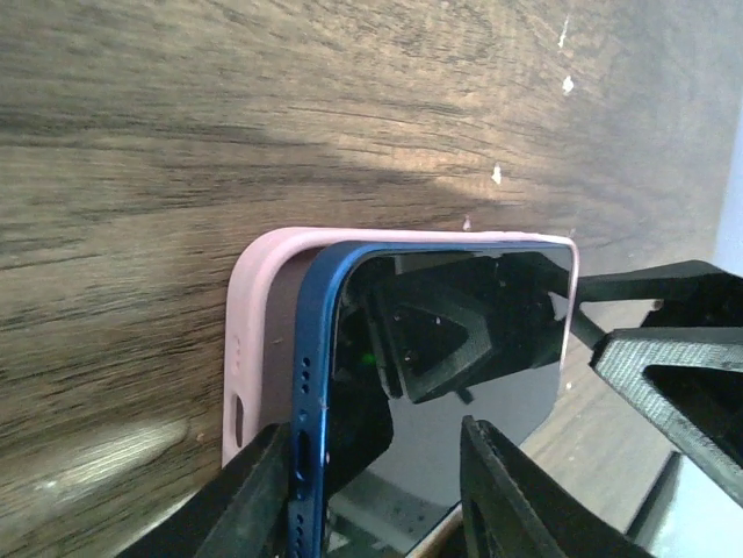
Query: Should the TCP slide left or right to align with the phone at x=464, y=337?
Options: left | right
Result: right
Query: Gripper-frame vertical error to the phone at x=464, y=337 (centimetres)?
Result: 0.9 cm up
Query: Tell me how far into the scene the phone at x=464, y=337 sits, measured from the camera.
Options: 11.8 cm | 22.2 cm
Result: 11.8 cm
